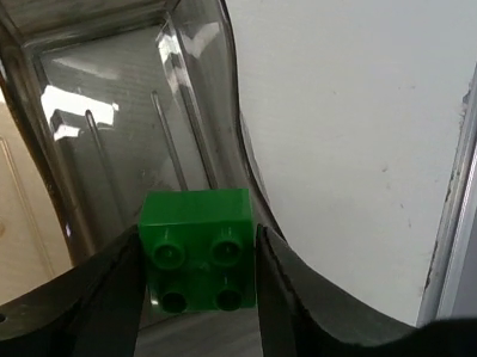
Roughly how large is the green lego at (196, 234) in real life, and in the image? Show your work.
Actual size ≈ 3.8 cm
Edges: (194, 192), (200, 311)
Size in pixels = √((200 − 194)² + (311 − 192)²) = 119 px
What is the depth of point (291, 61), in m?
0.237
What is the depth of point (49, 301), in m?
0.086
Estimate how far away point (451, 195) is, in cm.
26.4
